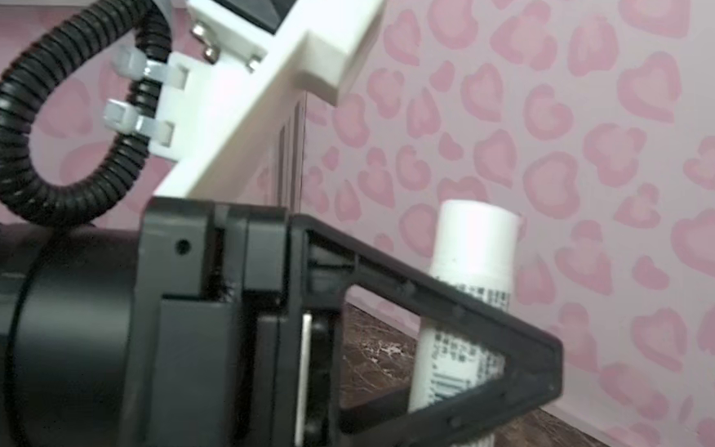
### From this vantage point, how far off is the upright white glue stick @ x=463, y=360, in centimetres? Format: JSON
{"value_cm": 14.8}

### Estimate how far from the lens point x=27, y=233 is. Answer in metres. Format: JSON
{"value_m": 0.141}

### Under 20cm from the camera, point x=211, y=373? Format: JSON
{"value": true}

